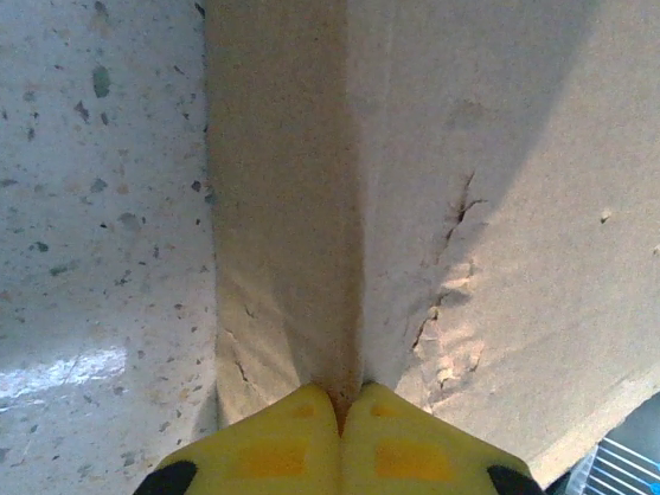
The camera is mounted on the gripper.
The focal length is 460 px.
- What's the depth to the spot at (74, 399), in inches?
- 4.0 in.
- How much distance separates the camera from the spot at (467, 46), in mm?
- 81 mm.
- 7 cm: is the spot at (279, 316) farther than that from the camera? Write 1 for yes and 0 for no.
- 1
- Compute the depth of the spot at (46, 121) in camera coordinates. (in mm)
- 83 mm.
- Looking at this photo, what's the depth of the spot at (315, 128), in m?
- 0.077 m.
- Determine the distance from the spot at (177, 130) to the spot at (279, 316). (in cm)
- 4.6 cm.
